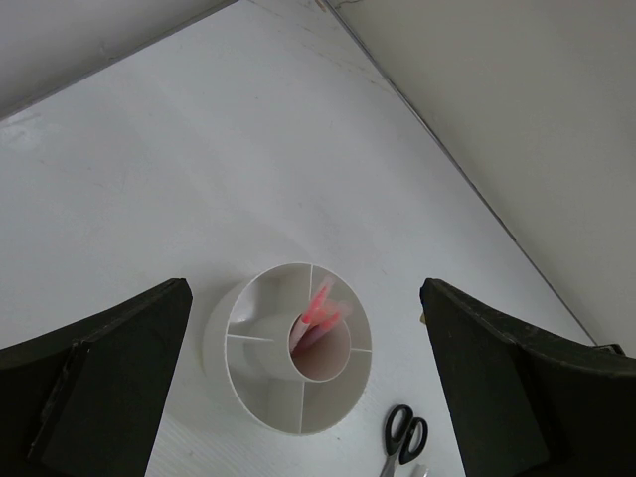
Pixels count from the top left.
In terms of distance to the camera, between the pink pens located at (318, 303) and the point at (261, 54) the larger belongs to the point at (261, 54).
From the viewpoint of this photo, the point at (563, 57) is 51.5 cm away.
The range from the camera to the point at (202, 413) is 37.0 cm.
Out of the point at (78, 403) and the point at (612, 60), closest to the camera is the point at (78, 403).
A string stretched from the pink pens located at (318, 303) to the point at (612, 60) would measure 50.2 cm.
